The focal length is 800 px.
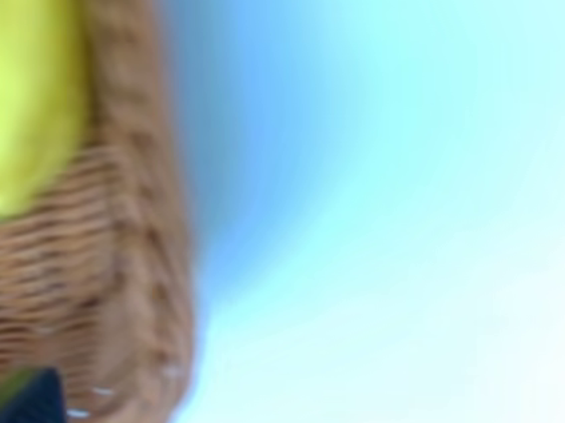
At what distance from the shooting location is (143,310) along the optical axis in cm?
24.7

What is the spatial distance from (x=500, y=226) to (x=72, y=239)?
5.88 inches

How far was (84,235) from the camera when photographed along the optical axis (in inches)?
11.23

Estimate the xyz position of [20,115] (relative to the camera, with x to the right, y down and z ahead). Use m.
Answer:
(-0.077, -0.029, 0.244)

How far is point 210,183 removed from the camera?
28.8 cm

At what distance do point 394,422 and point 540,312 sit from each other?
6.6 cm

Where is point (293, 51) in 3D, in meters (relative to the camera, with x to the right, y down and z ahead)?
(0.004, -0.056, 0.278)

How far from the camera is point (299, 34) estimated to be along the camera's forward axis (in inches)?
10.89

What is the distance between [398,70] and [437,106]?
18mm

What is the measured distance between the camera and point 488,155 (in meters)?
0.275

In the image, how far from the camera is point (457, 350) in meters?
0.287

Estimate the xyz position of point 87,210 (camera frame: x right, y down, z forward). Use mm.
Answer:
(-67, -1, 283)

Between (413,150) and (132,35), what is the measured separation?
105 mm

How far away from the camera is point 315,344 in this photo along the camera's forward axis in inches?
11.52

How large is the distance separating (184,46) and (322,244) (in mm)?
85

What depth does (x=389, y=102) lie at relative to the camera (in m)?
0.276

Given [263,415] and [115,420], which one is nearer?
[115,420]

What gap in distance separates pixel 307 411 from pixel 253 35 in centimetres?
13.7

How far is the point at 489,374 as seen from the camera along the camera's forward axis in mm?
287
